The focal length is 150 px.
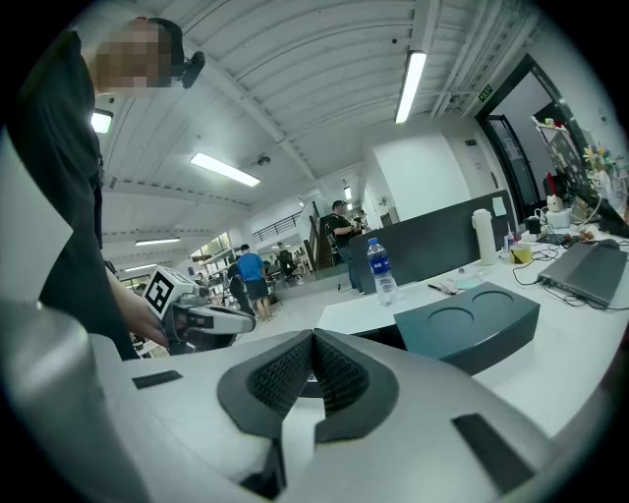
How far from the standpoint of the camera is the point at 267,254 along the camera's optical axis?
414.1cm

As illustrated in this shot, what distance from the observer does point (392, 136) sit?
6.674 feet

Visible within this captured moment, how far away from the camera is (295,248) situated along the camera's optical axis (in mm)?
4274

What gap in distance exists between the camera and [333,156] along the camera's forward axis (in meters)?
2.910

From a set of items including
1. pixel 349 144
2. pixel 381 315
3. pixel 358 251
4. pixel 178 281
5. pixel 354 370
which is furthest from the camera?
pixel 349 144

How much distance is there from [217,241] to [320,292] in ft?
11.151

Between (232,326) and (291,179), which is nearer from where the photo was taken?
(232,326)

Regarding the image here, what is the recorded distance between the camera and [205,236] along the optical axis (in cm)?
400.3

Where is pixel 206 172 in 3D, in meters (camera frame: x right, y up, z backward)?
(-1.846, 1.384, -2.038)

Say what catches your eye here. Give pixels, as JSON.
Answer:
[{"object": "lid", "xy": [471, 325]}]

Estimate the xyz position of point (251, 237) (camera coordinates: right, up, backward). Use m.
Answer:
(-1.778, 0.438, -3.968)

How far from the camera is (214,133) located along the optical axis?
4.532 ft

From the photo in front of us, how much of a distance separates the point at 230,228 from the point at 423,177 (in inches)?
189.10

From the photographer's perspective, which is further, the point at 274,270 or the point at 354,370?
the point at 274,270

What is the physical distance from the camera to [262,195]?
372.1 centimetres

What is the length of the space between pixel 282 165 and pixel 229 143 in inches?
47.28

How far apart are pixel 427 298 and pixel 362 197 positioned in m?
3.858

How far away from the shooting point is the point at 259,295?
8.083 ft
